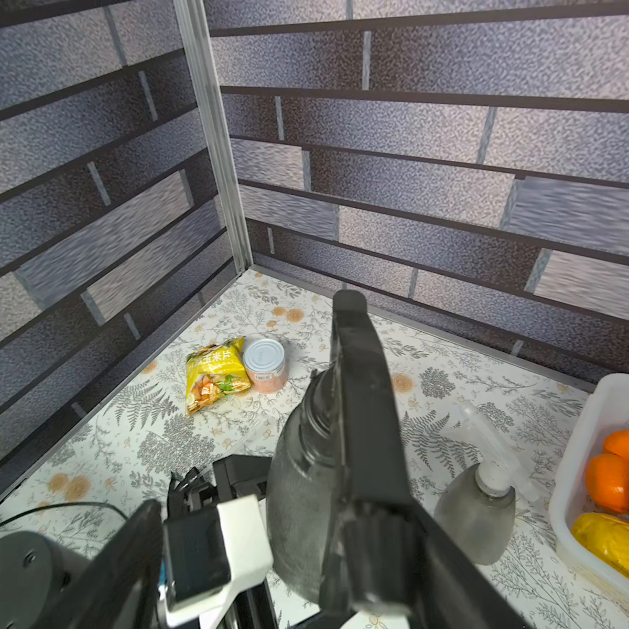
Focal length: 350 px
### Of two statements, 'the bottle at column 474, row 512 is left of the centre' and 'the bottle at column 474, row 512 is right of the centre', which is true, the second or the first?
the second

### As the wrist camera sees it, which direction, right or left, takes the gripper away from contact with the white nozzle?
left

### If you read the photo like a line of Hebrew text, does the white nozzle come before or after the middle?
before

